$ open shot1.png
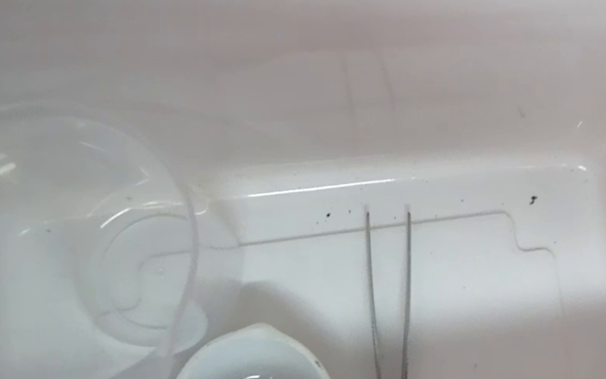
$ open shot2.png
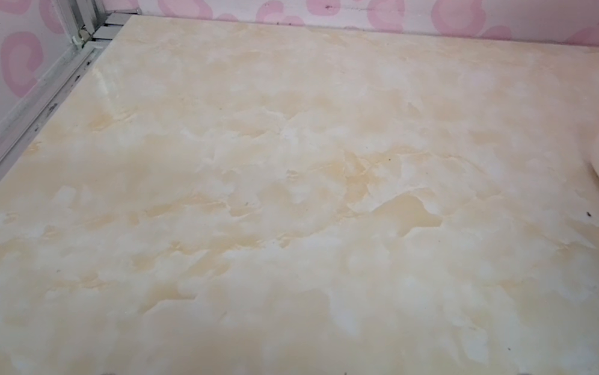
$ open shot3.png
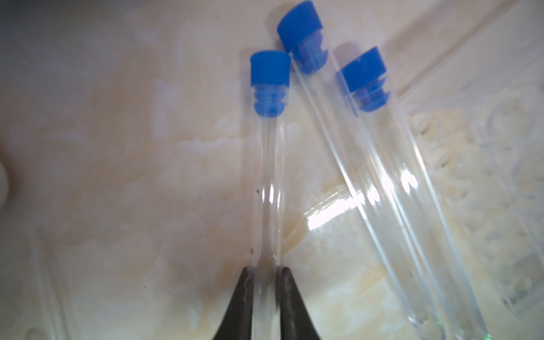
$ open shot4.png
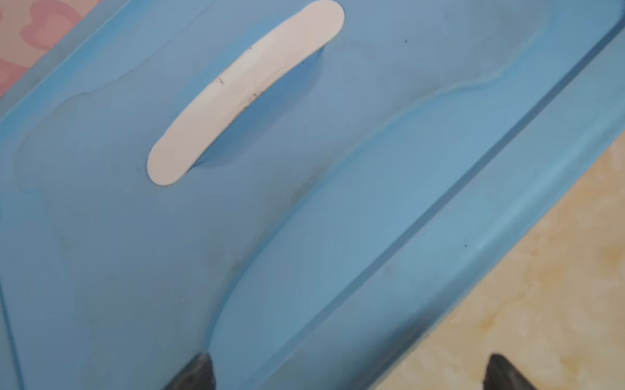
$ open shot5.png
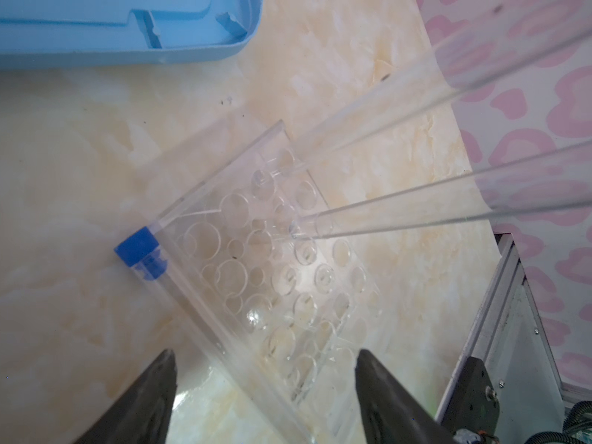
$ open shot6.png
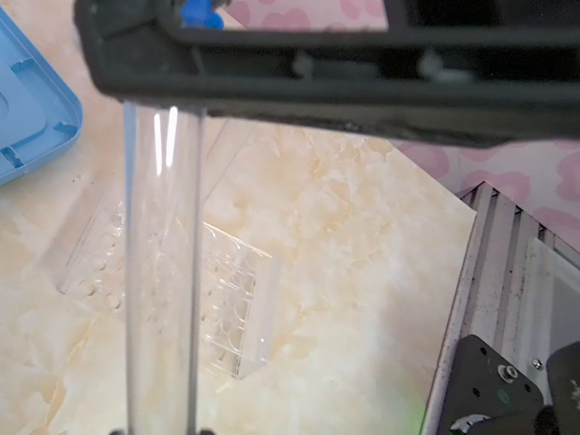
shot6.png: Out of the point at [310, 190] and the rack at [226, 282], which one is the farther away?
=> The point at [310, 190].
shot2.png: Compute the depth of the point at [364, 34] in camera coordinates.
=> About 40.0 centimeters.
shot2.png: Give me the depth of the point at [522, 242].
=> About 23.7 centimeters.
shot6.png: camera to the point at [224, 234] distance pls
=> About 34.7 centimeters.
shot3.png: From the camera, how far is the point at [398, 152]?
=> About 8.9 centimeters.
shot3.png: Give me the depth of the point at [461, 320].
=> About 10.5 centimeters.
